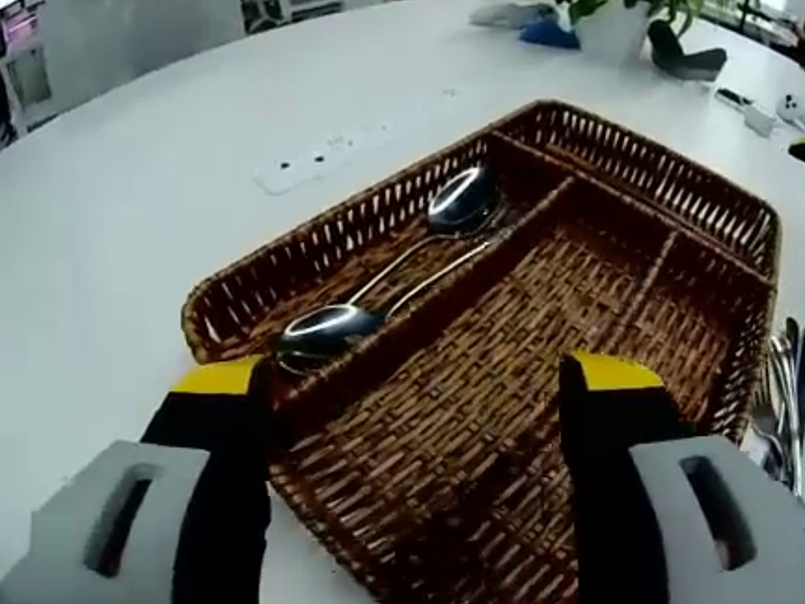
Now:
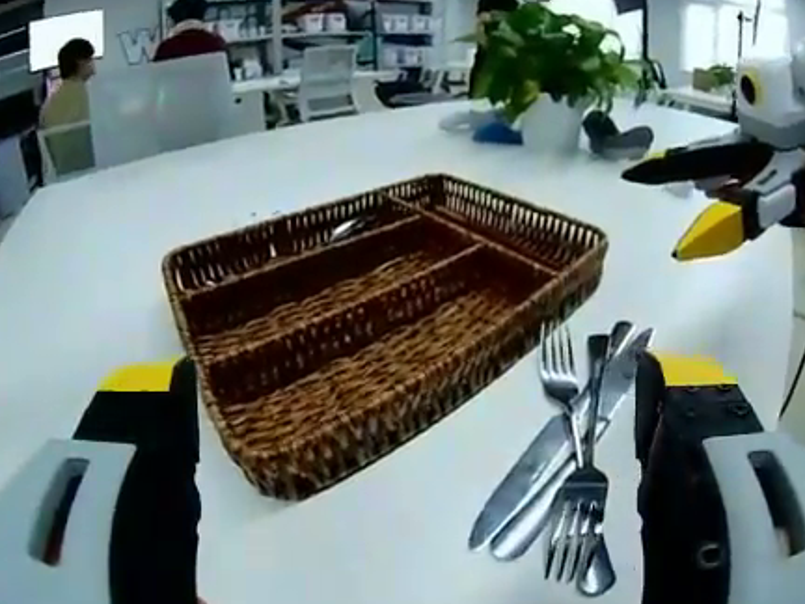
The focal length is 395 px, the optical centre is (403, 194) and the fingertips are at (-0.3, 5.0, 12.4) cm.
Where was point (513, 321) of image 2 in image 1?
[748, 359]
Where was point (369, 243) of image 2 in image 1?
[522, 234]
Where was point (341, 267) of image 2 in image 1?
[482, 276]
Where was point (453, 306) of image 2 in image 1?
[644, 322]
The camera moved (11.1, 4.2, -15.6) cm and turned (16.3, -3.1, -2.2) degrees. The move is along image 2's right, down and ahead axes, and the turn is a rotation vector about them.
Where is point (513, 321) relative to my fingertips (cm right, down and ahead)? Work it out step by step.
Match in image 1: (748, 359)
Lens distortion: too large to triangulate
Estimated depth ≈ 24.0 cm
Right of the camera ≈ 7.2 cm
Down from the camera ≈ 8.3 cm
Offset = (right, down, depth) - fingertips = (7.2, 8.3, 24.0) - (-0.3, 5.0, 12.4) = (7.5, 3.3, 11.6) cm
Between the fingers? no
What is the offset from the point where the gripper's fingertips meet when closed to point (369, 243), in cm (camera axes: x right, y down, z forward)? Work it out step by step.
Match in image 1: (522, 234)
Lens distortion: small
Corrected for the turn = (522, 234) rotated by (-16.3, 3.1, 2.2) degrees = (552, 362)
Parallax in x = 552 - 369 = 183 px
Pixels from centre = 552 - 403 = 149 px
Depth = (focal length * move right - pixels from centre * move ahead) / parallax = (395 * 11.1 - 149 * (-15.6)) / 183 = (4384.5 - (-2324.4)) / 183 = 6708.9 / 183 = 36.7 cm
Right of the camera = (x - centre x) * depth / focal length = (369 - 403) * 36.7 / 395 = -3.2 cm
Down from the camera = (y - centre y) * depth / focal length = (243 - 194) * 36.7 / 395 = 4.6 cm
Offset = (right, down, depth) - fingertips = (-3.2, 4.6, 36.7) - (-0.3, 5.0, 12.4) = (-2.9, -0.4, 24.3) cm
Between the fingers? no
